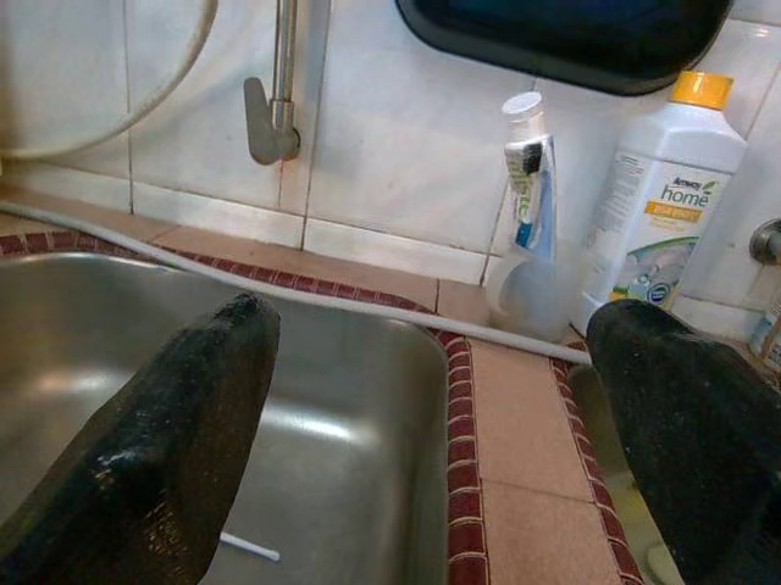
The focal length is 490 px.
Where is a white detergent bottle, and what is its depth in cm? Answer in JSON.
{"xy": [679, 155], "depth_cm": 37.4}
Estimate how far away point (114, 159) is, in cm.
51.4
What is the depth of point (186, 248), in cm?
48.5
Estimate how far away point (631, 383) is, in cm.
8.6
